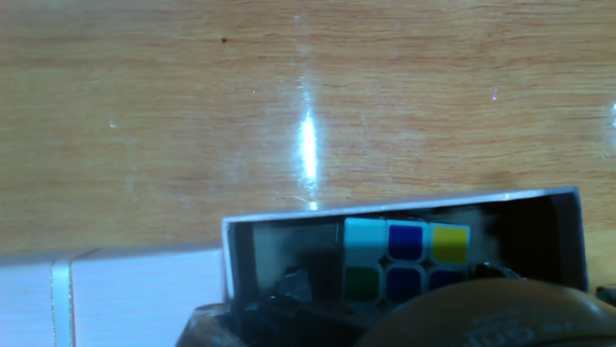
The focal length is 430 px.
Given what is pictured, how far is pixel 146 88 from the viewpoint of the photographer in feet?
0.82

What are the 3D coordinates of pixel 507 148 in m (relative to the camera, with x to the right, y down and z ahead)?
(0.111, -0.016, 0.251)

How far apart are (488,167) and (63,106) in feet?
0.80

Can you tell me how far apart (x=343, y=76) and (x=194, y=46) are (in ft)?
0.28

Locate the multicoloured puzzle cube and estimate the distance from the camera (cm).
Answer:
(404, 260), 18.1 cm

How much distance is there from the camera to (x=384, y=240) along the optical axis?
0.594ft

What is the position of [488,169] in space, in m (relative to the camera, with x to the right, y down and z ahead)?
(0.100, -0.004, 0.251)

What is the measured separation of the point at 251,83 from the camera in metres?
0.25

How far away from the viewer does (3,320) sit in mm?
210

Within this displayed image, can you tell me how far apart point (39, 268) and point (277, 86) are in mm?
153

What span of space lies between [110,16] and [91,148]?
0.251 ft

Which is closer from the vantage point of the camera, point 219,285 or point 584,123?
point 219,285

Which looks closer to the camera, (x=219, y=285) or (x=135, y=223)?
(x=219, y=285)

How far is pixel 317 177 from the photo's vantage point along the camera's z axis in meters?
0.25

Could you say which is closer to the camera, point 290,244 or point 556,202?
point 556,202

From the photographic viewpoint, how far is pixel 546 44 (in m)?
0.25

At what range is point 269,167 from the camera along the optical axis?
0.817 ft

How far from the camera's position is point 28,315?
0.21 m
